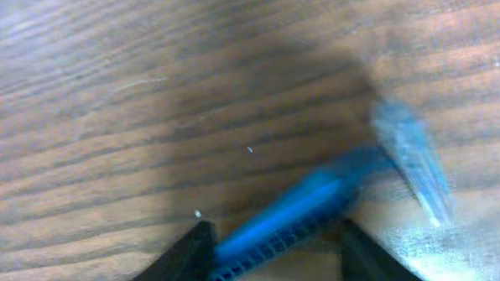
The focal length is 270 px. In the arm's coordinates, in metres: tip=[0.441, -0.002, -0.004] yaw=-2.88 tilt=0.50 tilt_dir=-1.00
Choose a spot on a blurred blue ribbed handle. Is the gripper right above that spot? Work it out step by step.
Blurred blue ribbed handle: pixel (294, 212)
Going straight down, the gripper lands at: (267, 233)
Error right in the picture: about 0.009 m
Error up in the picture: about 0.011 m
Picture right, in the arm's axes = (cos(yaw), sin(yaw)) = (cos(-2.88), sin(-2.88)) = (-0.966, -0.259)
Picture up, in the arm's axes = (-sin(yaw), cos(yaw)) = (0.259, -0.966)
Move = error right * picture right + error up * picture up = 0.009 * (-0.966, -0.259) + 0.011 * (0.259, -0.966) = (-0.006, -0.013) m
Target = tip + move = (0.441, -0.002) + (-0.006, -0.013) = (0.435, -0.015) m
Length of the move = sqrt((-0.006)^2 + (-0.013)^2) = 0.014 m
Lined up (within 0.02 m)? 0.014 < 0.02, so yes
